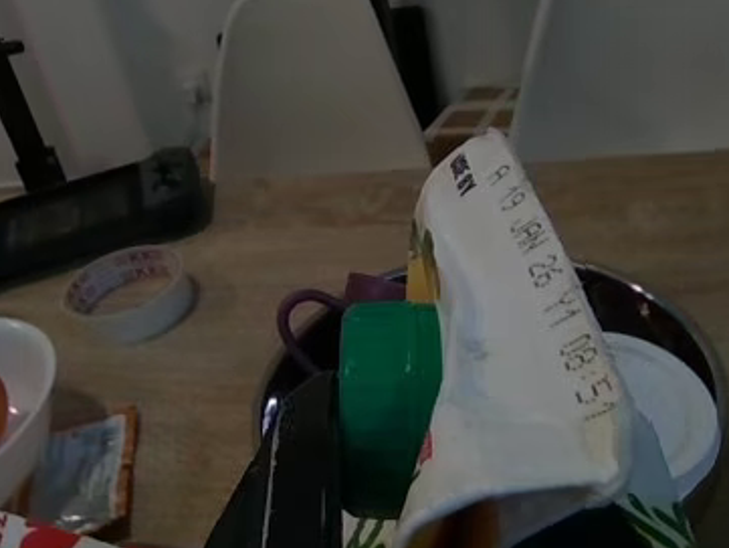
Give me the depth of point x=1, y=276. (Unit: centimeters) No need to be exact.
Around 62cm.
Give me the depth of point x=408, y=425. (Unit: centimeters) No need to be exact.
Around 9cm.
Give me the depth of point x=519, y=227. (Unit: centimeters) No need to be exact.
Around 9cm.
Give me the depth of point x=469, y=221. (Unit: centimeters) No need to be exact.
Around 10cm.
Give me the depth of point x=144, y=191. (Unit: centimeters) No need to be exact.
Around 69cm.
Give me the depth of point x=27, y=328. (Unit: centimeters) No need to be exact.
Around 47cm.
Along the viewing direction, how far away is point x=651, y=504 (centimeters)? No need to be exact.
Around 8cm.
